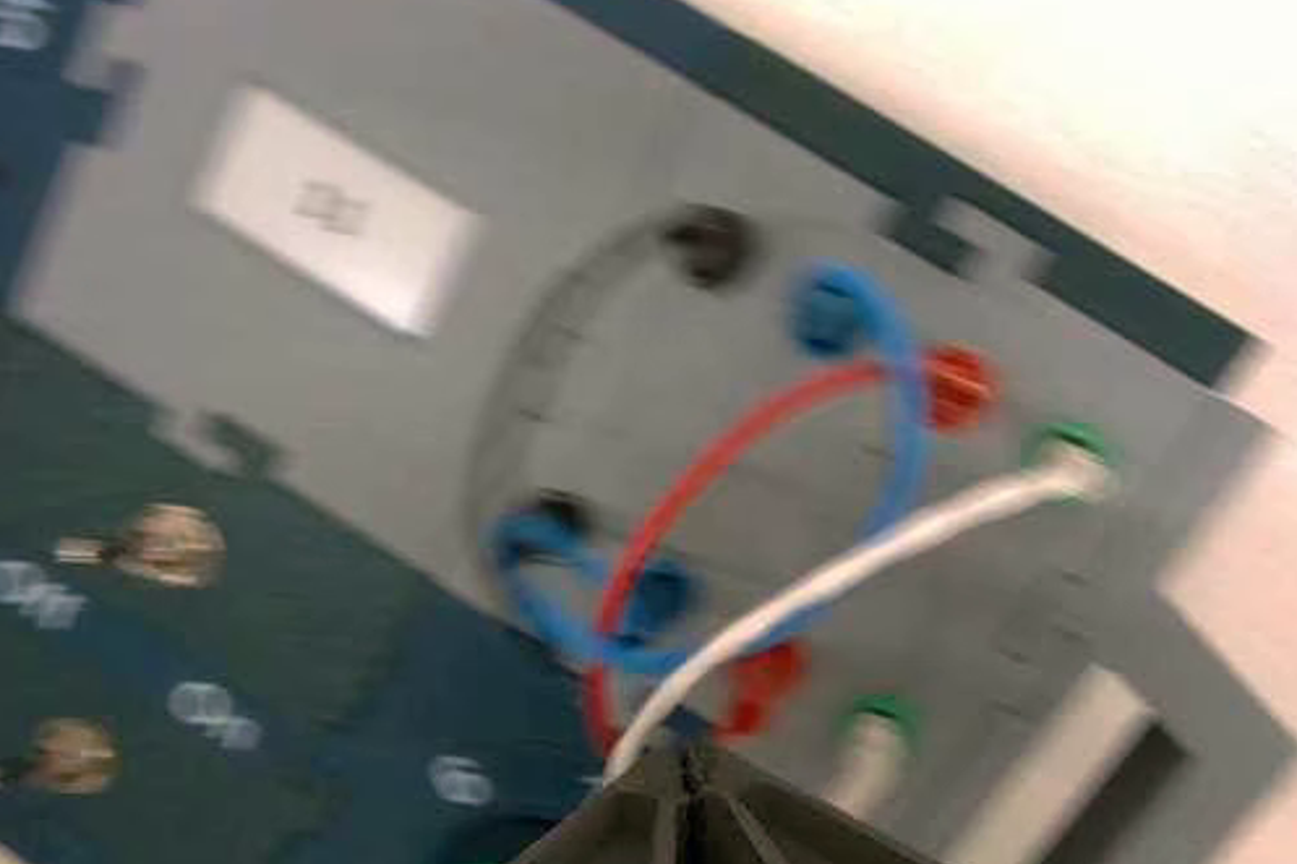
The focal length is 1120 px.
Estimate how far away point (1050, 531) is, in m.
0.18
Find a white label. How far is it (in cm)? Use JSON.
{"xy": [296, 186], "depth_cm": 19.7}
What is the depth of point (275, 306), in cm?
20.2
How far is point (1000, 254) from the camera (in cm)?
17.6
